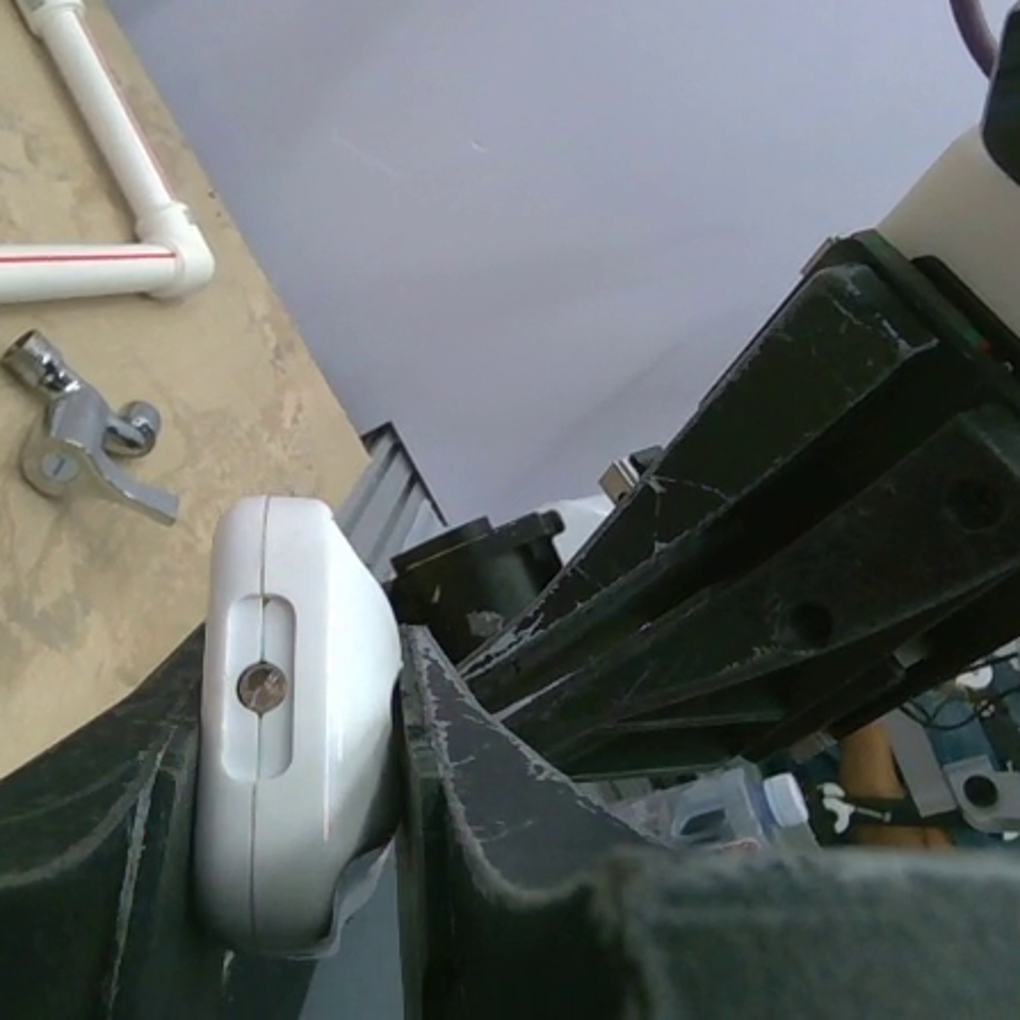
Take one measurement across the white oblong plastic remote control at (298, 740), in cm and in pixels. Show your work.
Actual size ≈ 4.7 cm
Edges: (288, 952), (310, 501)
Size in the image = √((310 − 288)² + (952 − 501)²) = 452 px
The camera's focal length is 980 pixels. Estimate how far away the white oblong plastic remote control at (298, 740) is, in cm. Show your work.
Distance from the camera = focal length × actual size / size in the image = 980 × 4.7 / 452 = 10.2 cm
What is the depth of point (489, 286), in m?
0.747
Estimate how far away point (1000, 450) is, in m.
0.146
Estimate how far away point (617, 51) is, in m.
0.671
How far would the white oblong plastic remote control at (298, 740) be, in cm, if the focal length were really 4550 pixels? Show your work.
Distance from the camera = focal length × actual size / size in the image = 4550 × 4.7 / 452 = 47.3 cm
